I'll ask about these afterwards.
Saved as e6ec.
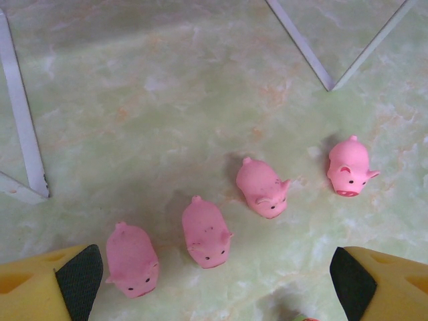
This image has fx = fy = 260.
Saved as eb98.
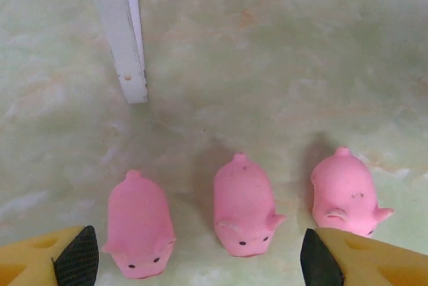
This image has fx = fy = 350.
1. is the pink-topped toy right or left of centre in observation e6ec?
right
